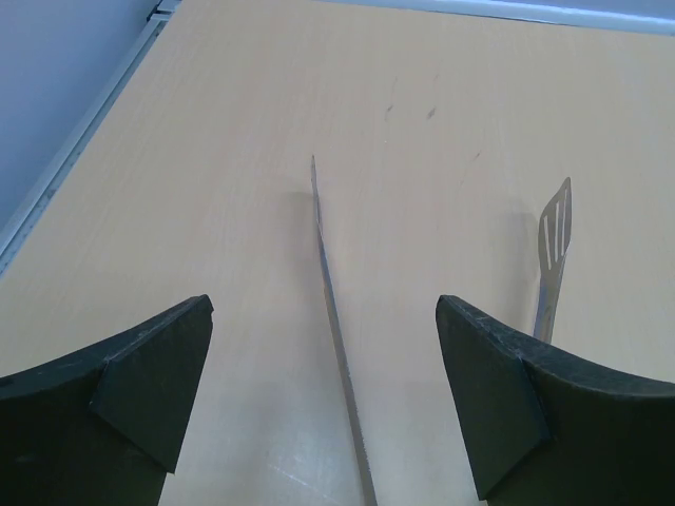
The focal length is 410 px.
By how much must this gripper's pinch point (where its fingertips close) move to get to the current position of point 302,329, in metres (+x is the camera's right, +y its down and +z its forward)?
(-0.015, 0.023, 0.079)

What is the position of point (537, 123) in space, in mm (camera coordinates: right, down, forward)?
(155, -106, 322)

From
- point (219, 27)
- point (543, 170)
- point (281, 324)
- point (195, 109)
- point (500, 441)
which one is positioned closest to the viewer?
point (500, 441)

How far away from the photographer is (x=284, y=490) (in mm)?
187

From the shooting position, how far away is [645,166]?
11.81 inches

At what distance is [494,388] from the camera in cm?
9.8

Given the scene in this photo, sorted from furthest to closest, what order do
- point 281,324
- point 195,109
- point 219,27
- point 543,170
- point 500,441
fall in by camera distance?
point 219,27, point 195,109, point 543,170, point 281,324, point 500,441

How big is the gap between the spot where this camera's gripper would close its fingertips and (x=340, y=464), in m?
0.092

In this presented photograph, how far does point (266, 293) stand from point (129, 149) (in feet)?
0.536

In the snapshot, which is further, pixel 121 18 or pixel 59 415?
pixel 121 18

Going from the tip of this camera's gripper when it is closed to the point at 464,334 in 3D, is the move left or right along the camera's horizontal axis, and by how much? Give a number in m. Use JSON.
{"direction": "right", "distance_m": 0.042}

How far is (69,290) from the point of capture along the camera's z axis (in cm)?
24.0

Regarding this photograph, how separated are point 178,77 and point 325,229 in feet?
0.670

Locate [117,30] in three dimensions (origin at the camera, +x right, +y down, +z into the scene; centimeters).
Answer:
(-21.6, -22.2, 39.5)

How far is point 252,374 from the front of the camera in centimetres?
21.5

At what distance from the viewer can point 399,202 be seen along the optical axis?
277 mm

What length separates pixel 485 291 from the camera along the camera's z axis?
0.796ft

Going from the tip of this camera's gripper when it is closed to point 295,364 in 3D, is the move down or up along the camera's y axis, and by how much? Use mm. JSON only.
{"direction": "down", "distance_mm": 39}

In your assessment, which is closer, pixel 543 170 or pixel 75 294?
pixel 75 294

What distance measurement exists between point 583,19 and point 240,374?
0.469 metres

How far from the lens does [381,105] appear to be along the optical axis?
0.330m

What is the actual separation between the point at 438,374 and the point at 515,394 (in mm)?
135

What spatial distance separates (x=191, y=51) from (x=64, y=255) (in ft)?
0.728

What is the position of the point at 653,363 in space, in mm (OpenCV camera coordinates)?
(170, 57, 221)

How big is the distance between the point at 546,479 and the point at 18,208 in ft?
1.119

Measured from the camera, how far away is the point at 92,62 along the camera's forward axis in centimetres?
36.5

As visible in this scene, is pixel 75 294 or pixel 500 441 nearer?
pixel 500 441
